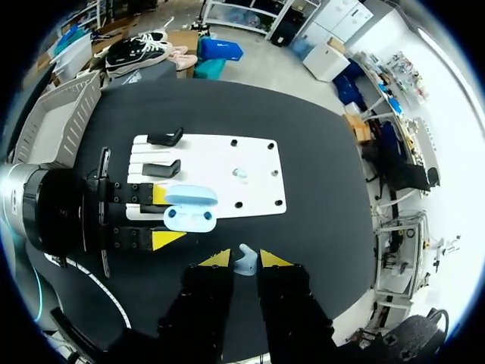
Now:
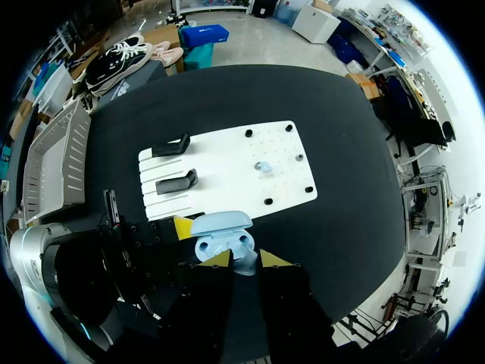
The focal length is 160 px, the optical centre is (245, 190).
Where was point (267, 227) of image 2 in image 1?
[232, 230]
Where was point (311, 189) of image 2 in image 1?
[280, 202]
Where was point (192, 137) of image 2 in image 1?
[184, 134]
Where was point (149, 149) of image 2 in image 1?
[145, 136]
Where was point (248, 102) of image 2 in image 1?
[240, 117]
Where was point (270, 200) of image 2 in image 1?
[241, 204]
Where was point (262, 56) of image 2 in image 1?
[268, 82]
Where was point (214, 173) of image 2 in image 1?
[195, 169]
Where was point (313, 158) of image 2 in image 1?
[288, 177]
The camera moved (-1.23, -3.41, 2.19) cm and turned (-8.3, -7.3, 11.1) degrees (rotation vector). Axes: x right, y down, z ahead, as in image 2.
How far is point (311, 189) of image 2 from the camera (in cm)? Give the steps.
Match in image 1: (280, 202)
Lens distortion: small
With the camera's turn undone = (280, 202) rotated by (8.3, 7.3, -11.1) degrees = (302, 170)
Shift in y = 170 - 189 = -19 px
Pixels from centre = 170 - 190 = -20 px
Depth = (focal length × move down - pixels from centre × move ahead) / shift = (160 × (-3.41) - (-20) × 2.19) / (-19) = (-545.6 - (-43.8)) / (-19) = -501.8 / (-19) = 26.4 cm
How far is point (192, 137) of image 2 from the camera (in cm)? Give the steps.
Match in image 1: (184, 134)
Lens distortion: too large to triangulate
Estimated depth ≈ 25.2 cm
